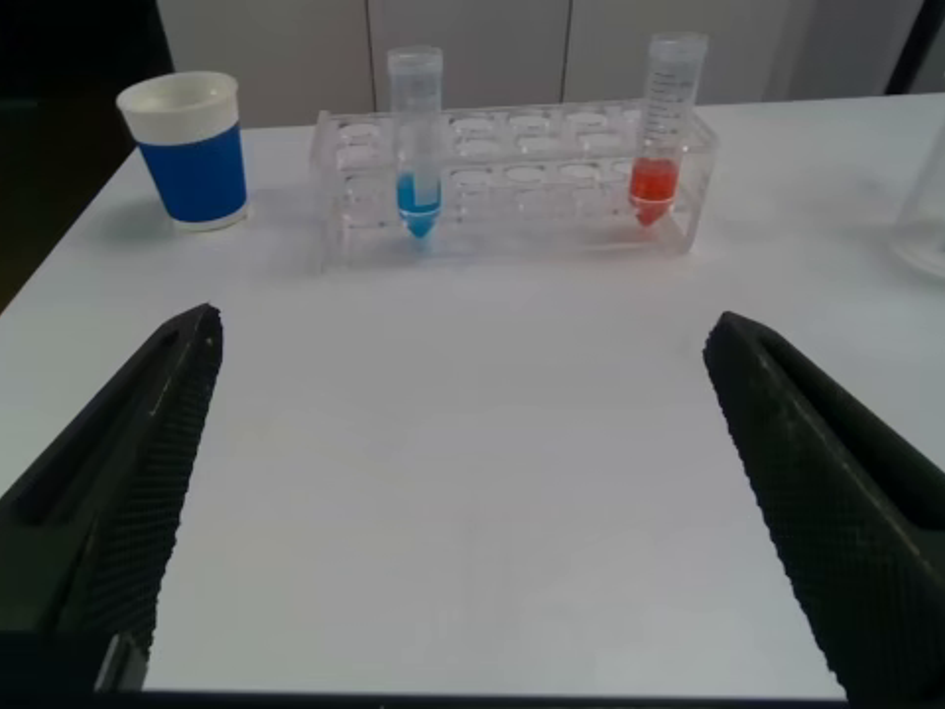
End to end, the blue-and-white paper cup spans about 108mm.
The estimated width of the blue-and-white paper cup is 64mm.
